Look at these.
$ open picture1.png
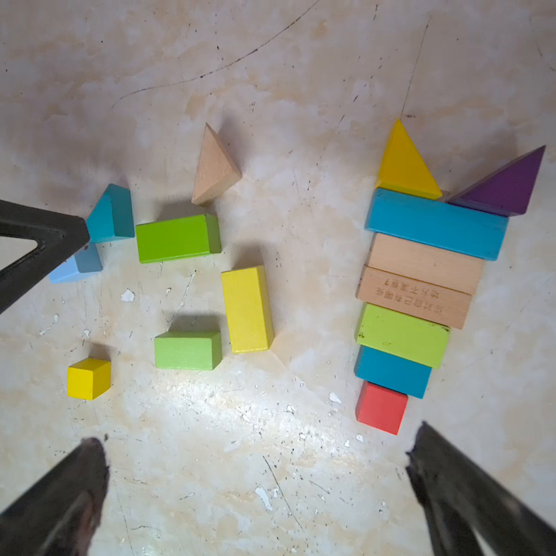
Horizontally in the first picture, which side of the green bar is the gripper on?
Right.
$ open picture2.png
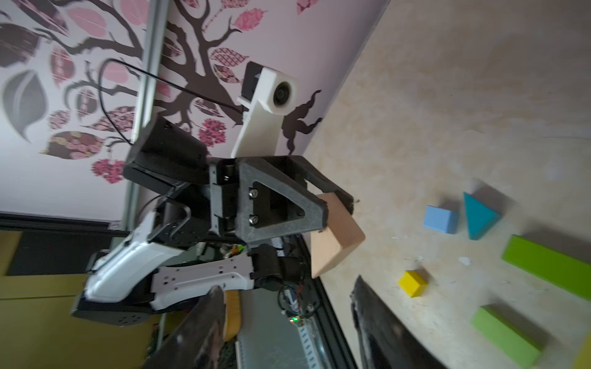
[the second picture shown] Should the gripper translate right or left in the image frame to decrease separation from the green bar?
Right.
